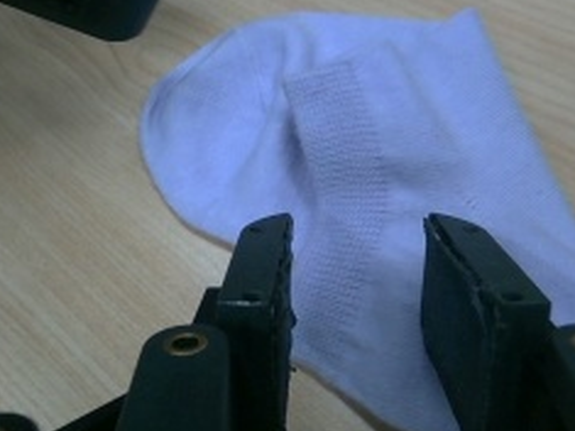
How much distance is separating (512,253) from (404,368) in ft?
0.110

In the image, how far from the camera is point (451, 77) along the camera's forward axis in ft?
0.450

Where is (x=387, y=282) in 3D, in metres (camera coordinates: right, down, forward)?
(0.020, 0.013, 0.104)

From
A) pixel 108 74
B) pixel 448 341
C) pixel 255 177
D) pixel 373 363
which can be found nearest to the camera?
pixel 448 341

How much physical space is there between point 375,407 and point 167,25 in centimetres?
13.0

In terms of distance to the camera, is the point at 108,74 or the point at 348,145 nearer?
the point at 348,145

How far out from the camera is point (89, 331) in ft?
0.418

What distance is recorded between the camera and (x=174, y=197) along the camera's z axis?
13.9cm

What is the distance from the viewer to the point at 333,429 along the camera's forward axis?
111mm

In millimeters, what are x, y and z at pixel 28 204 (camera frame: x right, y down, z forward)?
(-70, -3, 146)

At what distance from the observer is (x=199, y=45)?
166mm

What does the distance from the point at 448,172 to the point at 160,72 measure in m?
0.093

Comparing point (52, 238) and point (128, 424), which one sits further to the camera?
point (52, 238)

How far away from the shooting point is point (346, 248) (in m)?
0.115

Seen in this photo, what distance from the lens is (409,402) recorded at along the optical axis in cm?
10.8

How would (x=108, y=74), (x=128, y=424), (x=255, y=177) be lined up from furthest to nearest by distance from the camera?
(x=108, y=74) → (x=255, y=177) → (x=128, y=424)

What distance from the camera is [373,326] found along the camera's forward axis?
11.1cm

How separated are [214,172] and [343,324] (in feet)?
0.174

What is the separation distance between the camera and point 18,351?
0.127 meters

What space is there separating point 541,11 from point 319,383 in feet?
0.418

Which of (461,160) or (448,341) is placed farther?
(461,160)

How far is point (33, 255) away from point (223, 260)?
0.164ft

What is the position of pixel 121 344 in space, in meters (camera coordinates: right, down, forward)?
(-0.039, 0.030, 0.125)
